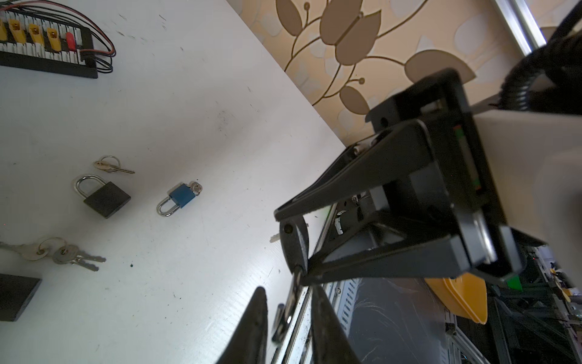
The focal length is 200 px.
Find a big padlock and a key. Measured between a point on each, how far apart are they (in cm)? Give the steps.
Big padlock: at (108, 199), depth: about 23.6 cm
Key: at (102, 164), depth: about 25.2 cm
Gap in the image plane: about 4.5 cm
Depth gap = 25.2 - 23.6 = 1.6 cm
Distance = sqrt(gap in the image plane^2 + depth gap^2) = sqrt(4.5^2 + 1.6^2) = 4.8 cm
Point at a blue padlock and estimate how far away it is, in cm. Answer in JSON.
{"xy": [185, 192], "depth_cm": 29.0}
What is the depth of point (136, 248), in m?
0.244
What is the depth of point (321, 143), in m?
0.560
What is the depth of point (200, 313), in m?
0.258
